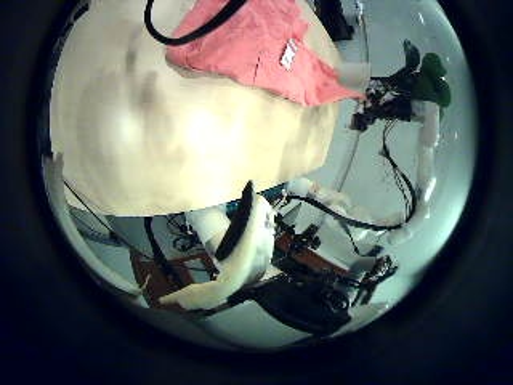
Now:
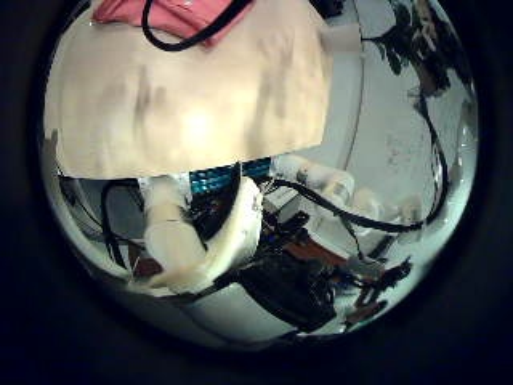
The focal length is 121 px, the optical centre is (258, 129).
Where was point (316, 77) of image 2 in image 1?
[327, 112]
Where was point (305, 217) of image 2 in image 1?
[315, 229]
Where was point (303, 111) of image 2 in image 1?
[314, 143]
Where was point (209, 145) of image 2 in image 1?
[249, 179]
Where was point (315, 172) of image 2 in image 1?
[320, 196]
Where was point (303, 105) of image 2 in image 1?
[315, 138]
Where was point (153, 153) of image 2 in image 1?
[207, 190]
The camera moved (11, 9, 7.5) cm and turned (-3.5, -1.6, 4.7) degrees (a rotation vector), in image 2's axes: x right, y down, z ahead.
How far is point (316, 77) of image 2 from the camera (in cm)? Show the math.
Same point in image 1: (327, 112)
Lens distortion: too large to triangulate
Estimated depth ≈ 53.0 cm
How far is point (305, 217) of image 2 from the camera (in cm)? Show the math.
Same point in image 1: (315, 229)
Lens distortion: too large to triangulate
Estimated depth ≈ 25.0 cm
